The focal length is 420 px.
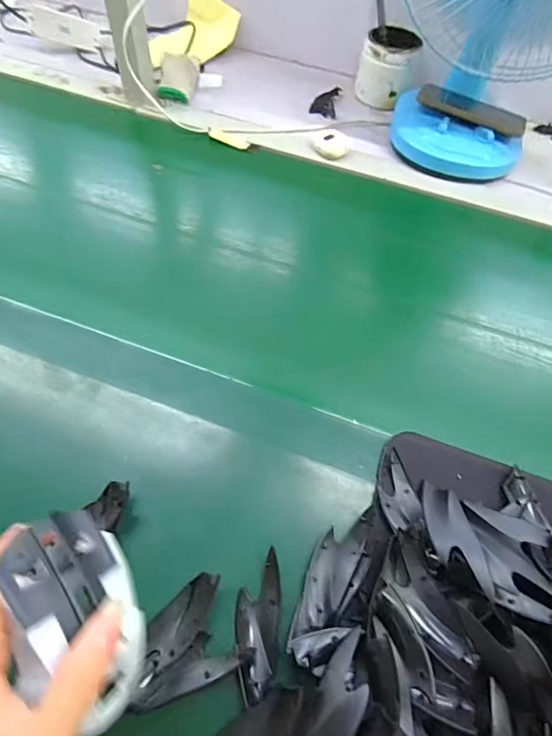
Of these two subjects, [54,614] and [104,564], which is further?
[104,564]

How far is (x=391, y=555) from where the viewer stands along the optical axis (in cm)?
34.4

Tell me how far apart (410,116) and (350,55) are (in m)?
0.23

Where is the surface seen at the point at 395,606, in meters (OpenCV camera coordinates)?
(0.087, 0.174, 0.310)

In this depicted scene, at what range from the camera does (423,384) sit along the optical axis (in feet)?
2.60

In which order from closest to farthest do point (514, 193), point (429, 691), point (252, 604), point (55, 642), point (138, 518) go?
point (55, 642) → point (429, 691) → point (252, 604) → point (138, 518) → point (514, 193)

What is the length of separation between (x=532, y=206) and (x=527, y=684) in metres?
0.59

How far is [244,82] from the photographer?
759mm

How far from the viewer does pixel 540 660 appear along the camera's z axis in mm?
288

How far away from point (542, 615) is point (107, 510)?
351mm

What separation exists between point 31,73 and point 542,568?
1015 mm

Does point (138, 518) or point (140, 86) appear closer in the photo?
point (138, 518)

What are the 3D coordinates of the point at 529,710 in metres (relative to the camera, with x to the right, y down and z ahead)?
(0.175, 0.235, 0.292)

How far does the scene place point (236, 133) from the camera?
2.172ft

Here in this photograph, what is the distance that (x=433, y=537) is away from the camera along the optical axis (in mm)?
340

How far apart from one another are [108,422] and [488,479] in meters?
0.36

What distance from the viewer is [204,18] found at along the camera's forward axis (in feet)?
2.57

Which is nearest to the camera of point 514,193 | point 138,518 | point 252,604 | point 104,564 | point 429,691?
point 104,564

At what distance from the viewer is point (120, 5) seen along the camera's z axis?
579 mm

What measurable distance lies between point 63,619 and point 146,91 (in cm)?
70.9

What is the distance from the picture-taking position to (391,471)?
0.38 metres

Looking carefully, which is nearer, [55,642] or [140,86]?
[55,642]

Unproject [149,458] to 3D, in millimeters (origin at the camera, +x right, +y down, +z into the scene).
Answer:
(-118, 85, 397)
